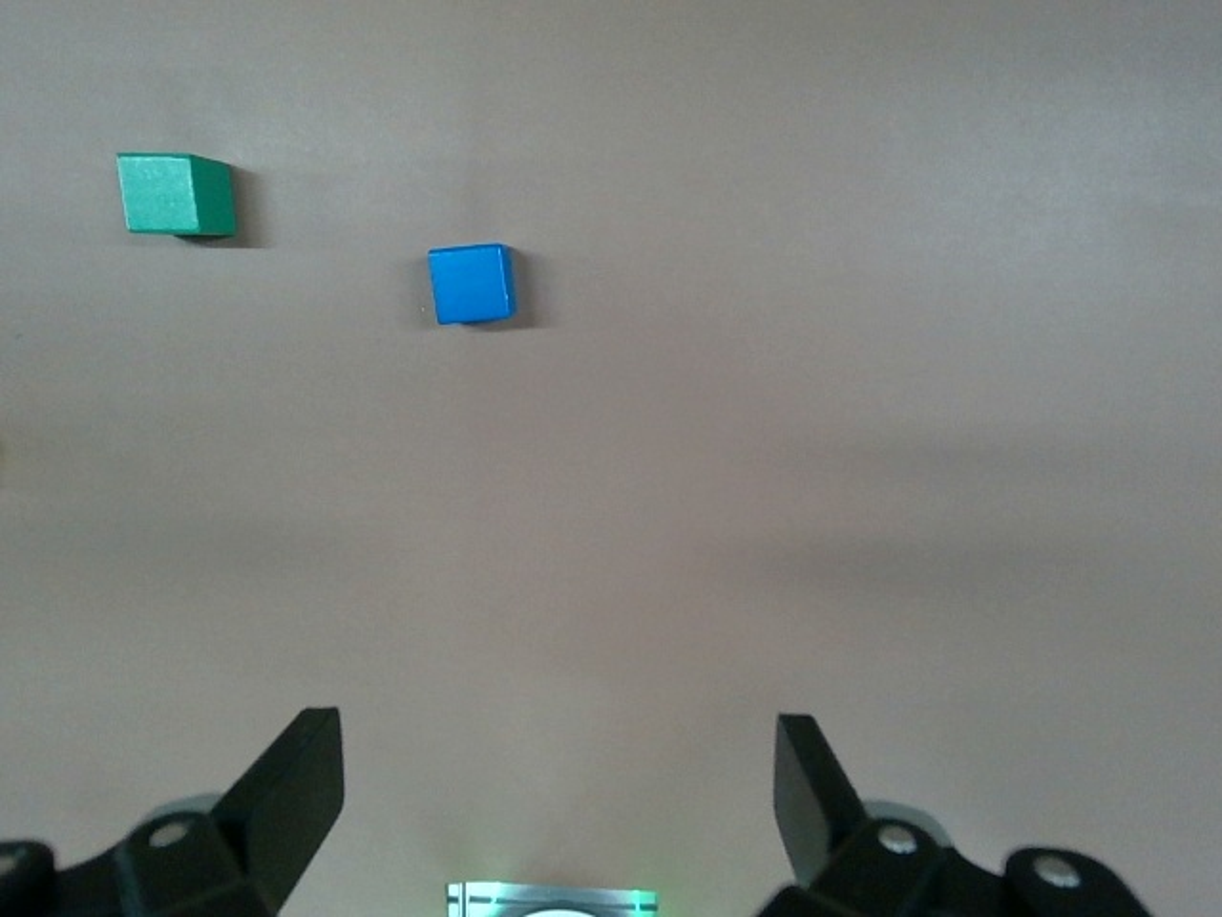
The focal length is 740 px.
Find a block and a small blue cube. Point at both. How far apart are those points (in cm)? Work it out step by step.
Block: pixel (176, 191), depth ≈ 47.8 cm
Small blue cube: pixel (472, 276), depth ≈ 49.4 cm
Offset across the image ≈ 19.8 cm
Depth offset = 49.4 − 47.8 = 1.6 cm
Straight-line distance = √(offset across the image² + depth offset²) = √(19.8² + 1.6²) = 19.9 cm
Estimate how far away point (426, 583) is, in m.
0.60
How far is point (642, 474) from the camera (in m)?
0.58
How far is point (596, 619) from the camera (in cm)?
61.2
